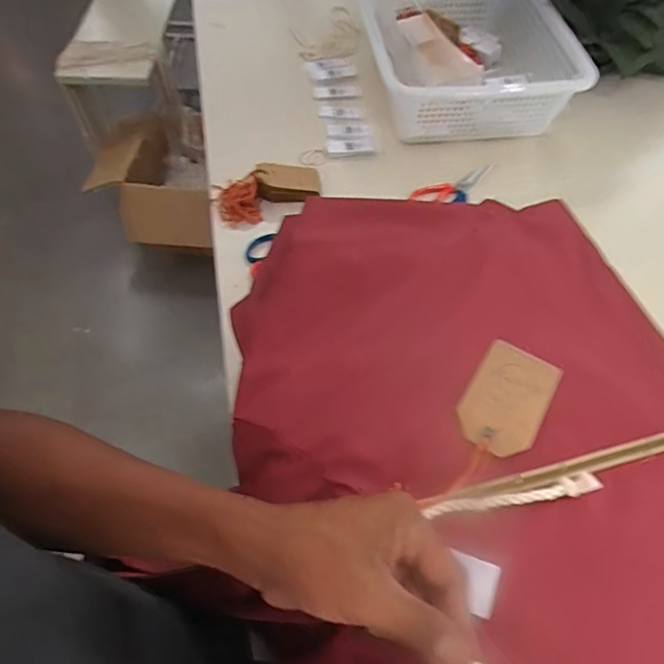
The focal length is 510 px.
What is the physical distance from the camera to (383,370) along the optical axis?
39.6cm

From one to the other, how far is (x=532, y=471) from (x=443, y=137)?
0.707m

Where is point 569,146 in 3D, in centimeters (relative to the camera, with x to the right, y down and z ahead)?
(45.8, -35.9, 98.7)

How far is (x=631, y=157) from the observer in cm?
103.4

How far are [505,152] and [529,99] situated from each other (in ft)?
0.397

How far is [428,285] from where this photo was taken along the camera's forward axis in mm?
447

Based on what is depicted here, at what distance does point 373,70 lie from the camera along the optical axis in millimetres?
978

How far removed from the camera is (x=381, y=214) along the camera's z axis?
47.9 centimetres

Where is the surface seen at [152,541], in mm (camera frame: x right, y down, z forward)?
(-105, 122, 298)

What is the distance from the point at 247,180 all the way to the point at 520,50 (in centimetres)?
62.7

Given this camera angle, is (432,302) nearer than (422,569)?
No

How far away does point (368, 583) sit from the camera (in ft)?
0.828

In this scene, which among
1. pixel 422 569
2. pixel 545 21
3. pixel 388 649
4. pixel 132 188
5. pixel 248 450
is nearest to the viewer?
pixel 422 569

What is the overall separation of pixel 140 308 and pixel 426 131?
1.156 meters

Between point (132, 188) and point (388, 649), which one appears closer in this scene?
point (388, 649)

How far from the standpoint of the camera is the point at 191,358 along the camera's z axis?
5.623 feet

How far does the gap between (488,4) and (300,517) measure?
115.0 cm

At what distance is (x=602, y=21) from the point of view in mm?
945

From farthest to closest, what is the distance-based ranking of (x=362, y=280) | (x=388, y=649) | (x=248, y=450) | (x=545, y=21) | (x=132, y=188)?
1. (x=132, y=188)
2. (x=545, y=21)
3. (x=362, y=280)
4. (x=248, y=450)
5. (x=388, y=649)

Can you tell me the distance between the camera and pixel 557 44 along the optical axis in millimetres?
978

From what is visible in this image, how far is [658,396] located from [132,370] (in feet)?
5.416

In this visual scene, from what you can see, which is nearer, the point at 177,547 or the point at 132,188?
the point at 177,547

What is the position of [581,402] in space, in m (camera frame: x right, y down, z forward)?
(0.198, 0.056, 0.406)
